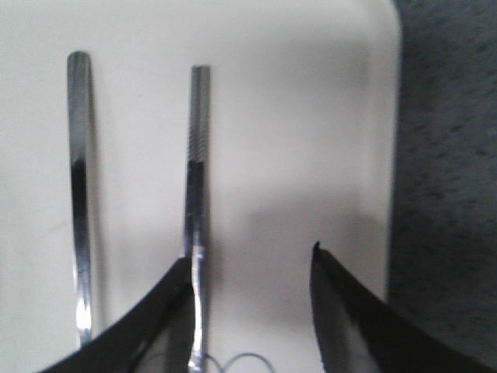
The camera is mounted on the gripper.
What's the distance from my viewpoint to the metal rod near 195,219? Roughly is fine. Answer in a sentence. Looking through the camera, the metal rod near 195,219 is about 16 cm away.
